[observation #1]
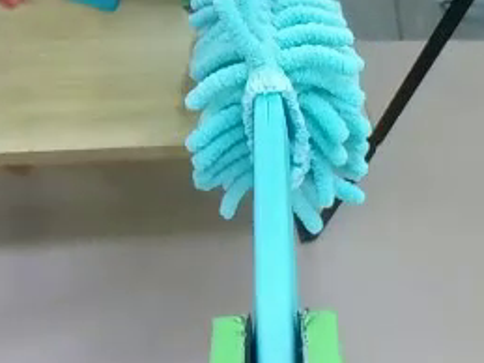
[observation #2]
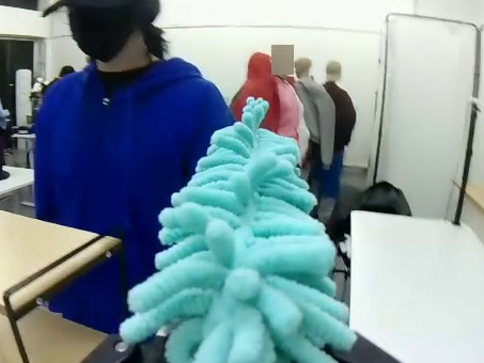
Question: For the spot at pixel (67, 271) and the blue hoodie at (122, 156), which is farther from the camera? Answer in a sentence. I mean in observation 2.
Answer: Between the blue hoodie at (122, 156) and the spot at pixel (67, 271), the one that lies farther from the camera is the blue hoodie at (122, 156).

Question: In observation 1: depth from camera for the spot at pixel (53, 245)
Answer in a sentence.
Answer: From where the picture was taken, the spot at pixel (53, 245) is about 0.517 m away.

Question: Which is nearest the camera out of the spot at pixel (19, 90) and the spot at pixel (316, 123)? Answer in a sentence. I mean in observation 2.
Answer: Of the spot at pixel (19, 90) and the spot at pixel (316, 123), nearest the camera position is the spot at pixel (316, 123).

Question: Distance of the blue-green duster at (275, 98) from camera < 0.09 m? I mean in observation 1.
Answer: No

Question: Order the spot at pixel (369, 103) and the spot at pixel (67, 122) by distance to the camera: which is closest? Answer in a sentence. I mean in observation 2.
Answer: Looking at the spot at pixel (369, 103) and the spot at pixel (67, 122), the camera sits closer to the spot at pixel (67, 122).

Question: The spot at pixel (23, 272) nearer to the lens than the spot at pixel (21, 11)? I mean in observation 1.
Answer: No

